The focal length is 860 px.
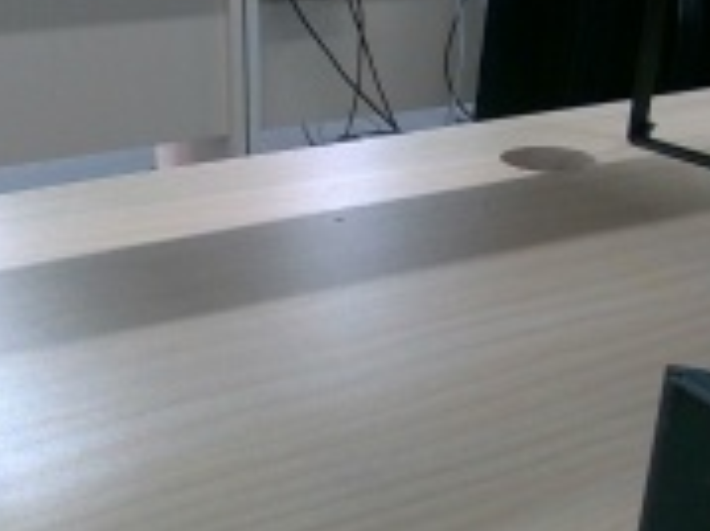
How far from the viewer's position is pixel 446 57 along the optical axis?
1.698 meters

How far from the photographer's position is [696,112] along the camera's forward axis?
0.681 metres

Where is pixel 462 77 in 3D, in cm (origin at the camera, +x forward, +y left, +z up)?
(173.4, -19.6, 35.5)

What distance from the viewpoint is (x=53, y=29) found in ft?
4.225

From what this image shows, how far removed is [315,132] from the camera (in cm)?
161.3

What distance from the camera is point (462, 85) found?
1.740m

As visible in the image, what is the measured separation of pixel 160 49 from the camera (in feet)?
4.548

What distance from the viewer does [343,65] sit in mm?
1587

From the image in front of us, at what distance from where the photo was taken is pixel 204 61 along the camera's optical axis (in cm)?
143.1

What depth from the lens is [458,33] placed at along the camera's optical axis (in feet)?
5.538
